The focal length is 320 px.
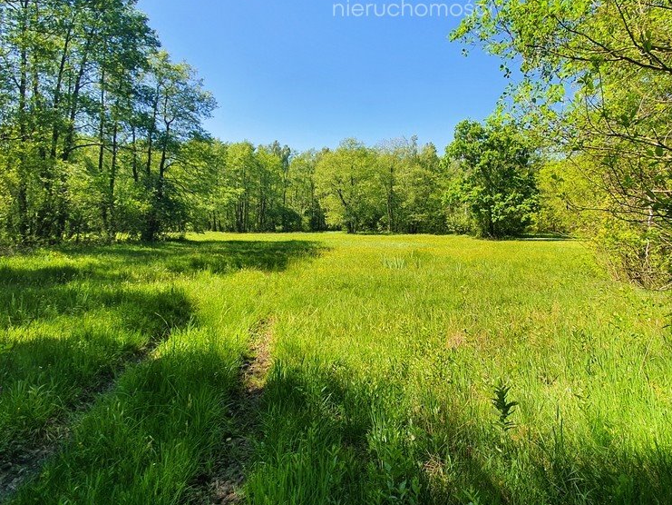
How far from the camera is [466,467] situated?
2.15 metres

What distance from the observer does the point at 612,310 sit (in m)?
5.13

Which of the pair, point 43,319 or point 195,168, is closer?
point 43,319

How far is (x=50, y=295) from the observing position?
592 centimetres

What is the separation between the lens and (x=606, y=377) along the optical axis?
10.0 feet

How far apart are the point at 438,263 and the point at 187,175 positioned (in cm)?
2145

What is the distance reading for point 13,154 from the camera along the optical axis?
41.2 feet

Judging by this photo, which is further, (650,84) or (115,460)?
(650,84)

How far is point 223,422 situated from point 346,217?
5328 centimetres

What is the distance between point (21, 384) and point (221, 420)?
1.76 metres

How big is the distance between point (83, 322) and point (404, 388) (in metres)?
4.43

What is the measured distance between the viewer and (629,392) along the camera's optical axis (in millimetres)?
2719

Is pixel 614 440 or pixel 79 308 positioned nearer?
pixel 614 440

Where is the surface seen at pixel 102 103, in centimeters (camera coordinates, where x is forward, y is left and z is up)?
(1959, 1331, 864)

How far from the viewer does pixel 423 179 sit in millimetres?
50009

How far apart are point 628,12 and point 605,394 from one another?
326 centimetres

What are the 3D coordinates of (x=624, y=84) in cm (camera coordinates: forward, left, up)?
(330, -329, 190)

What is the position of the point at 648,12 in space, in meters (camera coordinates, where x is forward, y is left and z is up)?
(2.48, -2.72, 2.08)

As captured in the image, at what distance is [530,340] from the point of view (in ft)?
13.7

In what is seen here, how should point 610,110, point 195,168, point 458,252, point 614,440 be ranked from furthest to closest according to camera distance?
point 195,168 → point 458,252 → point 610,110 → point 614,440

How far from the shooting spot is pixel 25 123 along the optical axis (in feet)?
47.3

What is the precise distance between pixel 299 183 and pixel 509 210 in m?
44.8

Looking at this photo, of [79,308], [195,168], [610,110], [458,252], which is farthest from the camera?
[195,168]
